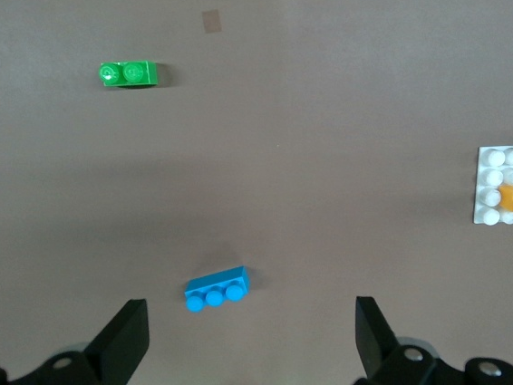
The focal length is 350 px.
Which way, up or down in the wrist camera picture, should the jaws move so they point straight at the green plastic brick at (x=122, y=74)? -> Up
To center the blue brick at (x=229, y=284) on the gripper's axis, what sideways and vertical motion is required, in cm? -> Left 6.2 centimetres, then down 14.8 centimetres
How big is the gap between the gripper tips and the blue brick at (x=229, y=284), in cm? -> 40.5 centimetres
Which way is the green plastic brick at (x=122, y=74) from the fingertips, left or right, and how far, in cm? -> Left 19.5 centimetres
